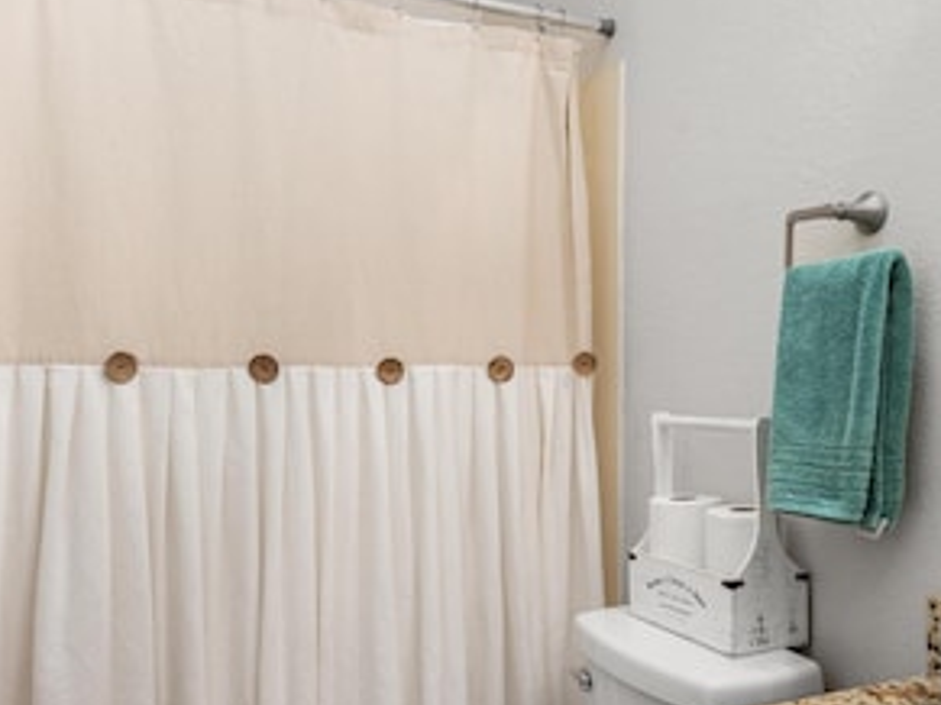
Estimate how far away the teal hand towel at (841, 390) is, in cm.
113.6
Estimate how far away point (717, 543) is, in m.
1.309
